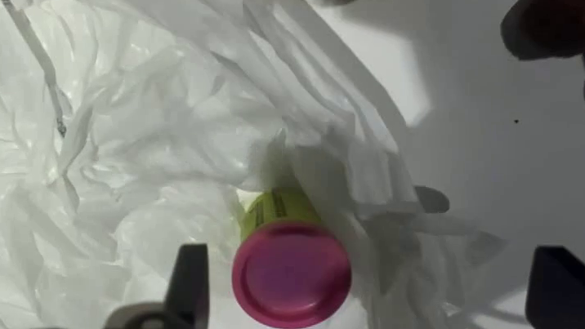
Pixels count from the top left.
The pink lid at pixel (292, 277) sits 25 cm from the camera.
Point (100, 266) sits 29 cm from the camera.
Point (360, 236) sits 24 cm from the camera.
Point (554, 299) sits 15 cm from the camera.
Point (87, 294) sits 30 cm from the camera.
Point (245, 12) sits 19 cm from the camera.
